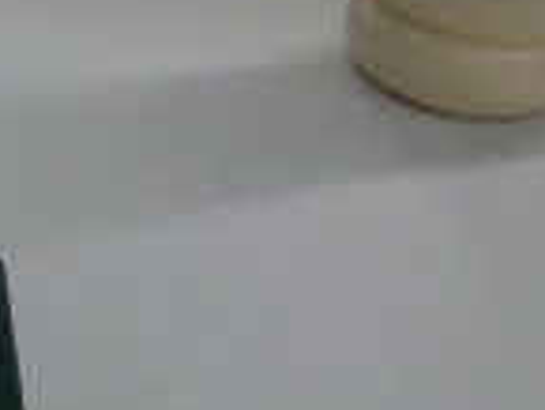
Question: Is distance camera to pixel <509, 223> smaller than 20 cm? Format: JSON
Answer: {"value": false}

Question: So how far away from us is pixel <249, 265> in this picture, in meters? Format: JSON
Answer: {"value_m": 0.238}

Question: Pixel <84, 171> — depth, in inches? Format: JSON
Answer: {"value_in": 10.6}

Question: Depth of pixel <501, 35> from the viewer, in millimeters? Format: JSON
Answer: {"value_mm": 308}

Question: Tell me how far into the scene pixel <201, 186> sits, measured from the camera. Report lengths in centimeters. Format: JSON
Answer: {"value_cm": 27.1}

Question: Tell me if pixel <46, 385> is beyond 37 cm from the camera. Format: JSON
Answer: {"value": false}

